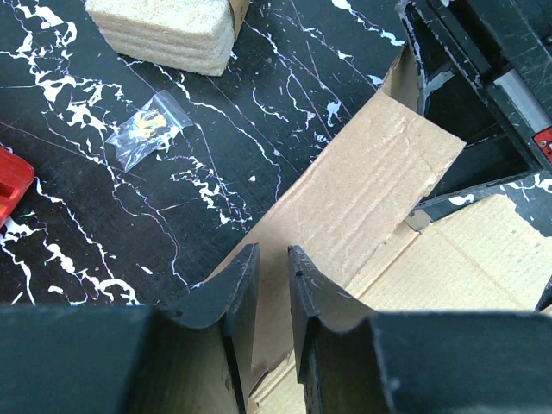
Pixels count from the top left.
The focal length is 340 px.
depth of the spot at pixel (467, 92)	158 millimetres
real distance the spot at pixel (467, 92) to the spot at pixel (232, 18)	174 millimetres
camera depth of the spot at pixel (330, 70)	266 millimetres
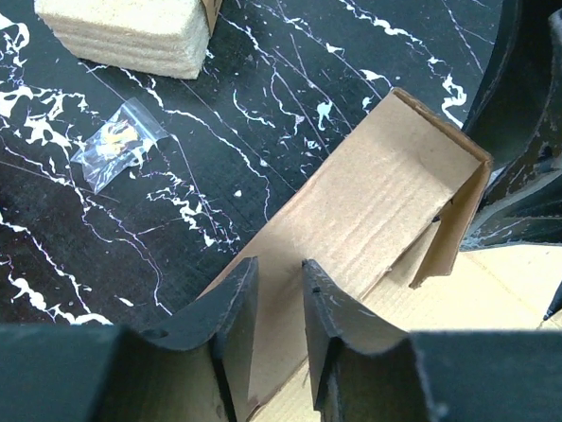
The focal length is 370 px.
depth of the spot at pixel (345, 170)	158 millimetres
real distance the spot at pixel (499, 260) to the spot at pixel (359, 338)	200 millimetres
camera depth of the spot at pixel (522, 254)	227 millimetres
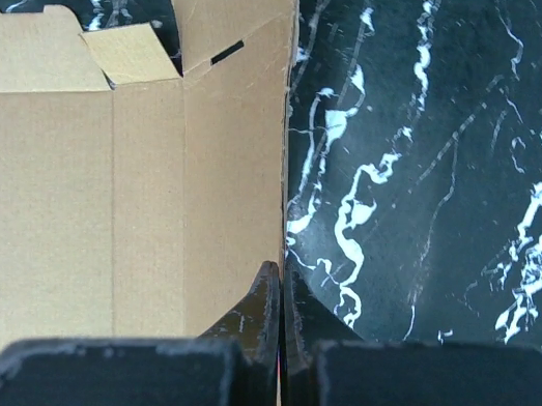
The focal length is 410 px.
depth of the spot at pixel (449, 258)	279 millimetres
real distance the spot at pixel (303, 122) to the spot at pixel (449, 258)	140 millimetres
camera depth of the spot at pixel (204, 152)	242 millimetres
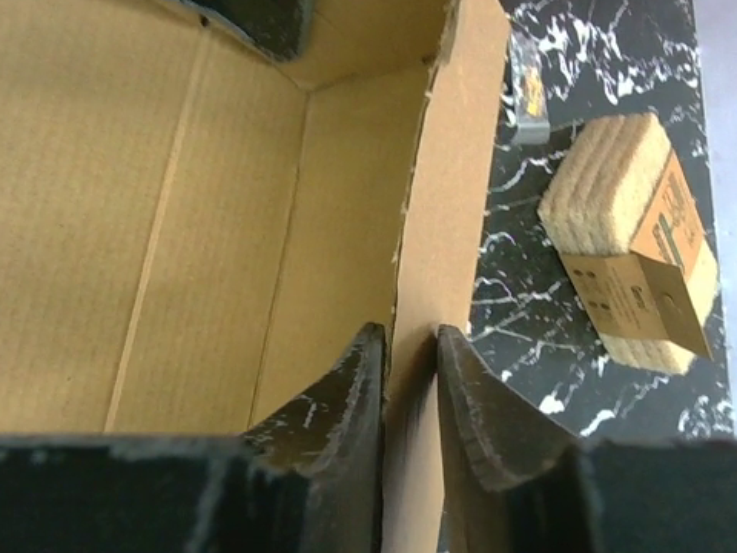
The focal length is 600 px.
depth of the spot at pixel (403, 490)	135 millimetres
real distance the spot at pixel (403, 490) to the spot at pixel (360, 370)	40 millimetres
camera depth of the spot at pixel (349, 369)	112 millimetres
